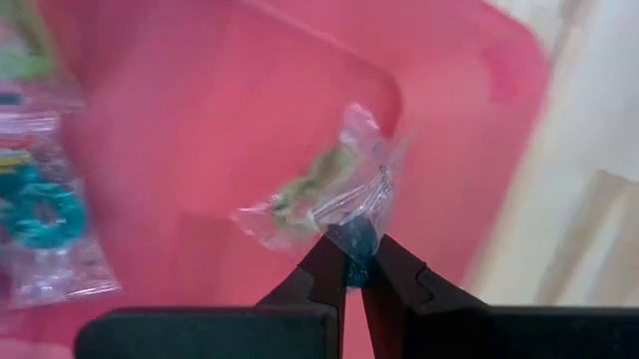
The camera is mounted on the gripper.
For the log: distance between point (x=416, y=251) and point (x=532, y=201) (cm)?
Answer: Best guess: 7.9 cm.
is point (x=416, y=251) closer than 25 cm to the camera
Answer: Yes.
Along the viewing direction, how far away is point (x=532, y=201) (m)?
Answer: 0.192 m or so.
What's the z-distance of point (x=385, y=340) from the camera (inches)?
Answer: It's about 2.8 in away.
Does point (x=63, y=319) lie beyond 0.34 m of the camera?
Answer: No.
